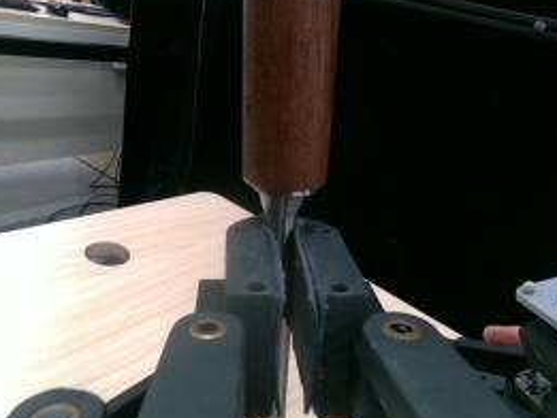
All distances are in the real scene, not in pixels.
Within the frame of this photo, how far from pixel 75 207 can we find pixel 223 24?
3.195 feet

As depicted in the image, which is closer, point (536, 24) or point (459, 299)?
point (536, 24)

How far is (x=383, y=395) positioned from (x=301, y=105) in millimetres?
54

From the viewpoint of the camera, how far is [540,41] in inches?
41.17

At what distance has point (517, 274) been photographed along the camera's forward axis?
115.8 centimetres

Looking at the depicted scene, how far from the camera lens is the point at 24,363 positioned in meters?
0.331

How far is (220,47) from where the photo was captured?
141.0 centimetres

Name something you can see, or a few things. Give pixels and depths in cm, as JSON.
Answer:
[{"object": "handle", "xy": [291, 75], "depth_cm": 9.0}]

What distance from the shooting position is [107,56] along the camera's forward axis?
1.193m

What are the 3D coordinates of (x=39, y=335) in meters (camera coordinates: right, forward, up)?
(-0.197, 0.360, -0.104)

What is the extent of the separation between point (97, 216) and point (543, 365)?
48.6cm

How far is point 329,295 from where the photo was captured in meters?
0.077

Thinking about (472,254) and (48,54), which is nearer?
(48,54)

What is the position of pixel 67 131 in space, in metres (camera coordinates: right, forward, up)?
(-0.774, 1.637, 0.286)

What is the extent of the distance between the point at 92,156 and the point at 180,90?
0.863 metres

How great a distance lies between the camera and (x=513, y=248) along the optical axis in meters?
1.151

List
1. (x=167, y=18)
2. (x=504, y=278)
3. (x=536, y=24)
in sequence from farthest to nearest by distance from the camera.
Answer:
(x=167, y=18) > (x=504, y=278) > (x=536, y=24)

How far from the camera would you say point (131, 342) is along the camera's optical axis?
0.384 m
